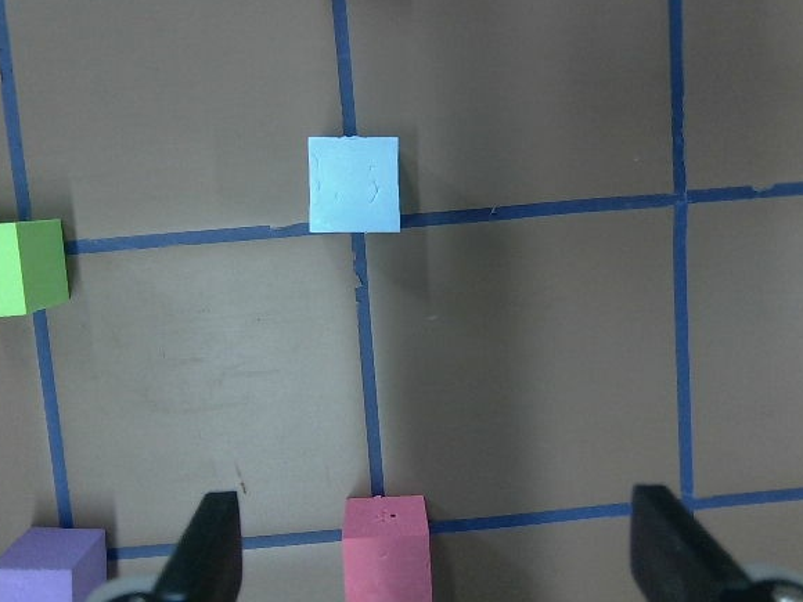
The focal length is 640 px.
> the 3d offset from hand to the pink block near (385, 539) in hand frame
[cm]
1.2 cm to the left; 15.5 cm down; 26.1 cm forward
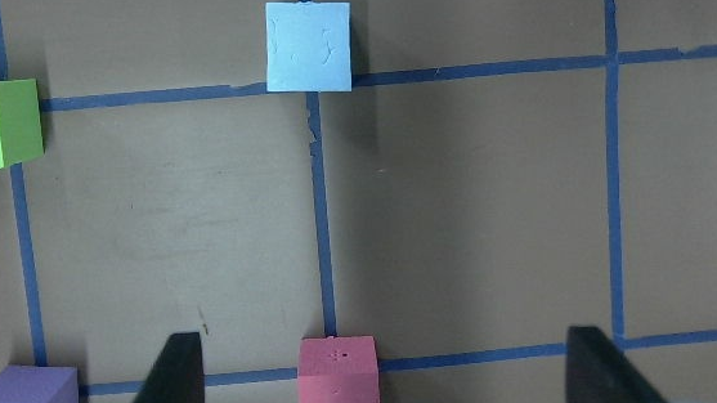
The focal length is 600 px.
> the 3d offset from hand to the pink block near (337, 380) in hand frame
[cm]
1.2 cm to the left; 15.7 cm down; 26.1 cm forward
